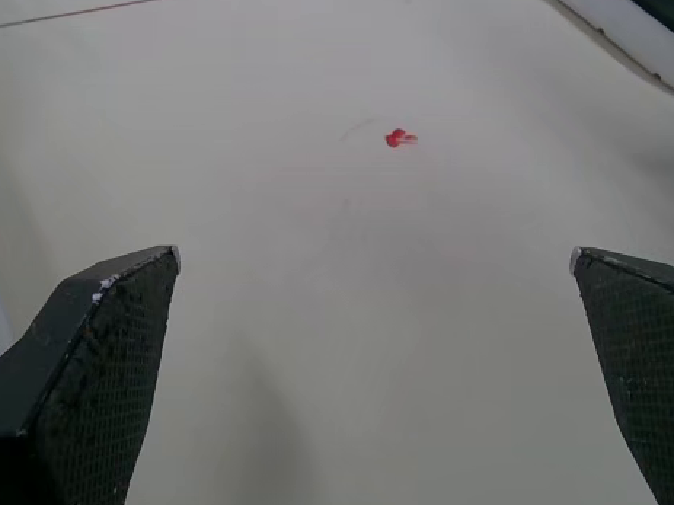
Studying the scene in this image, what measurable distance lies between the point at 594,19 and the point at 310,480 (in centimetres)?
29.2

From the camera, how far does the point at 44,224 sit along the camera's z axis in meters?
0.18

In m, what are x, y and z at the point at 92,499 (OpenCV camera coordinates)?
(-0.028, 0.029, 0.066)

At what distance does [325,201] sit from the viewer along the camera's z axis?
21.0 cm

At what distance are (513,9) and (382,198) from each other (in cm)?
18.5

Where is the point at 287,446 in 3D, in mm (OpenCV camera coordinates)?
(-13, 50, 148)

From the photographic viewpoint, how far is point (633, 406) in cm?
8.4

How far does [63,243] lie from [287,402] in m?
0.09

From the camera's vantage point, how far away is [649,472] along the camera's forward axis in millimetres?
80

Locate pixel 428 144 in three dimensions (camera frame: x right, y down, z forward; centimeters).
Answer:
(3.8, -4.5, 23.8)

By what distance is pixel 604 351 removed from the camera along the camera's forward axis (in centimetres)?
9.3

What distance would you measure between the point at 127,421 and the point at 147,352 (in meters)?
0.01

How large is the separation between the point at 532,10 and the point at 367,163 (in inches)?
7.06

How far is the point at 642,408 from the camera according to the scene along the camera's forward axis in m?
0.08

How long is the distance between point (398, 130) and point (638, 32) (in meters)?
0.16

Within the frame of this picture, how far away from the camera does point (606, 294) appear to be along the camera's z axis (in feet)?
0.30

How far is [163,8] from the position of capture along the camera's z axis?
266 millimetres

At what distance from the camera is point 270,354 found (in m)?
0.16
